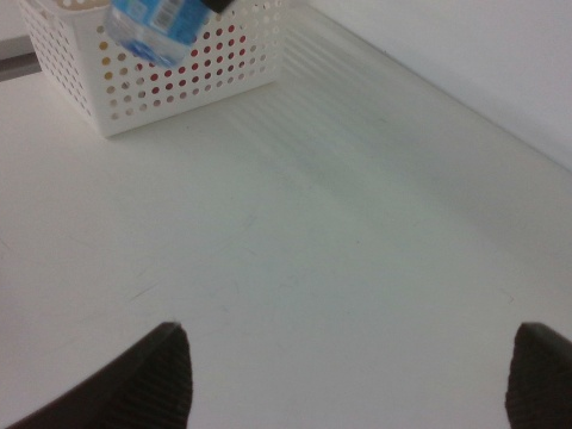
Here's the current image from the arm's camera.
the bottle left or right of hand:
left
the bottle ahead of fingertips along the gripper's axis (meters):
0.312
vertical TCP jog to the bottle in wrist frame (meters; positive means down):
-0.064
